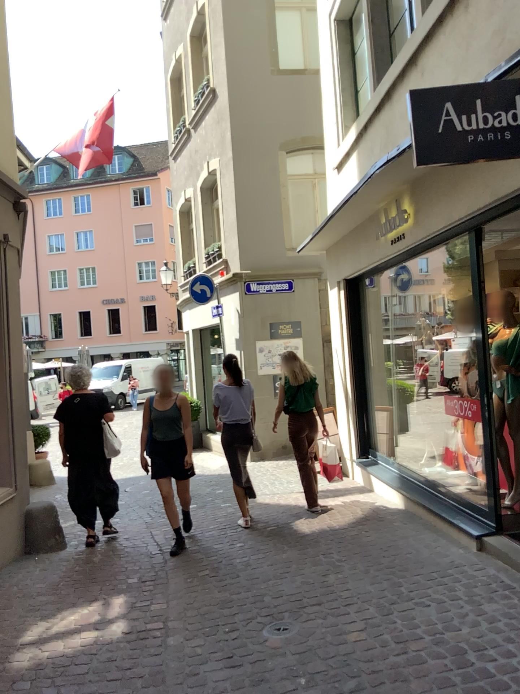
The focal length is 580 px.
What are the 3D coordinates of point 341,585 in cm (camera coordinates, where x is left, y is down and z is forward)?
(-51, 154, 369)

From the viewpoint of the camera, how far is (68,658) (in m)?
2.99

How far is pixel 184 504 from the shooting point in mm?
4879

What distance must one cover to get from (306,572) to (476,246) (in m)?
2.58

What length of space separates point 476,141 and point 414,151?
0.29 metres

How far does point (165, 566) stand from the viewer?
15.0ft

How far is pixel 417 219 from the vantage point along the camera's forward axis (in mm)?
4633

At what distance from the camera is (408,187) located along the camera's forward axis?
4.51 meters

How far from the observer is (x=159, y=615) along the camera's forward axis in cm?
354

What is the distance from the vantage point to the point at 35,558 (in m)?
4.95

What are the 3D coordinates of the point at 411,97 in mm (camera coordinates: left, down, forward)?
(-740, -1214, 2830)

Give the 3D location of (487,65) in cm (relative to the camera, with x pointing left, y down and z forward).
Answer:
(-134, -165, 340)

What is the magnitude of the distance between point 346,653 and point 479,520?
1917mm

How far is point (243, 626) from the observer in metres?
3.27

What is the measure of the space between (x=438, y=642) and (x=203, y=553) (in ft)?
7.95

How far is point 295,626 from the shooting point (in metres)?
3.18
